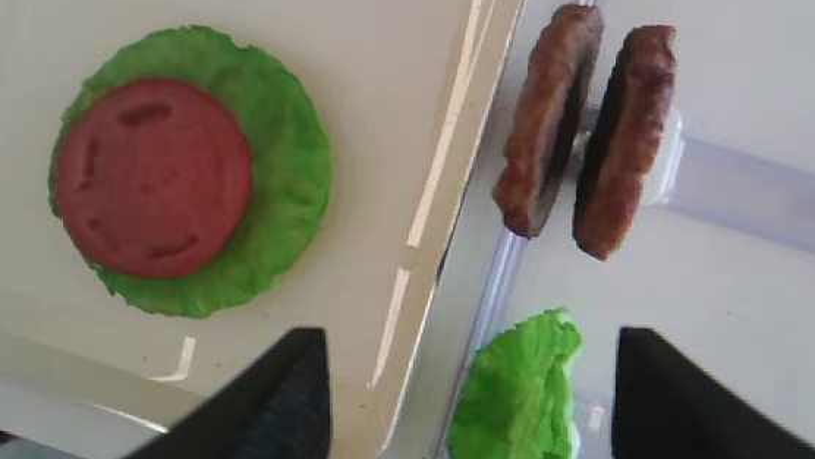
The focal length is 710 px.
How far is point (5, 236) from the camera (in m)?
0.337
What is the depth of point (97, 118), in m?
0.303
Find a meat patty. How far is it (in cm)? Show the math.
Position in the image: (562, 60)
Edge pixels: (516, 234), (577, 4)
Size in pixels = √((577 - 516)² + (234 - 4)²) = 238 px
Actual size ≈ 8.4 cm
Distance = focal length · actual size / size in pixels = 710 · 8.4 / 238 = 25.1 cm
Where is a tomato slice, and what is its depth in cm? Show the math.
Position in the image: (154, 162)
Edge pixels: (153, 79), (153, 277)
Size in pixels = 277 - 79 = 198 px
Actual size ≈ 8.3 cm
Distance = focal length · actual size / size in pixels = 710 · 8.3 / 198 = 29.8 cm
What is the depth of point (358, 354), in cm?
33.1
